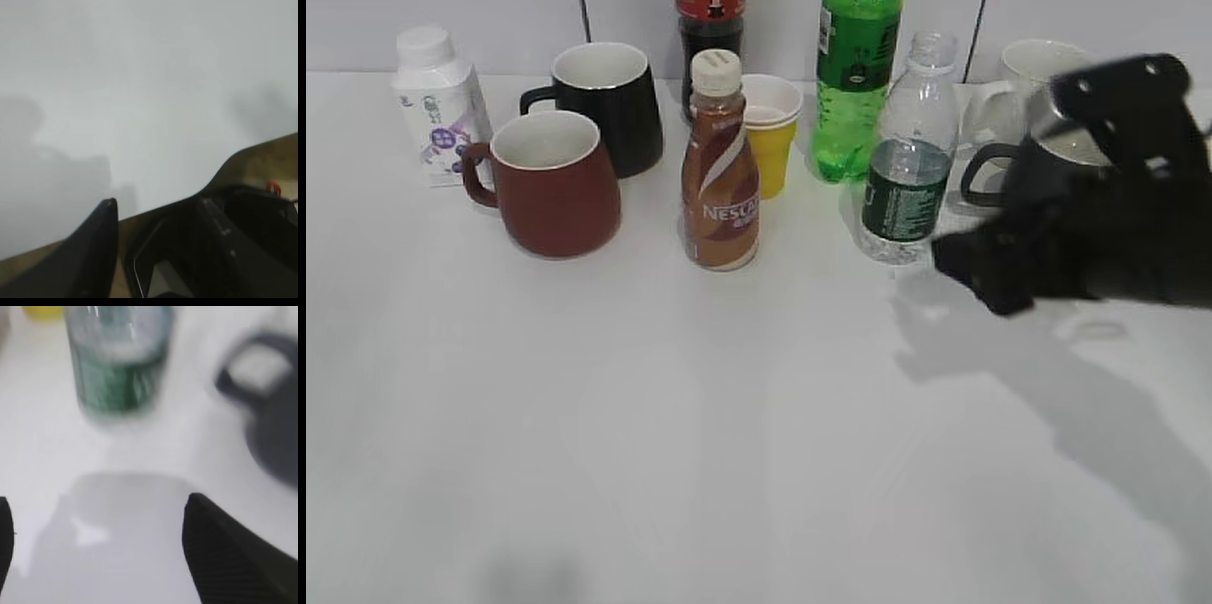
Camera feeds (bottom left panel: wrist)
To be level with the grey mug at pixel (x=280, y=425), the gripper must still advance 7 cm.
To line the gripper up with the grey mug at pixel (x=280, y=425), it needs to move 10 cm right.
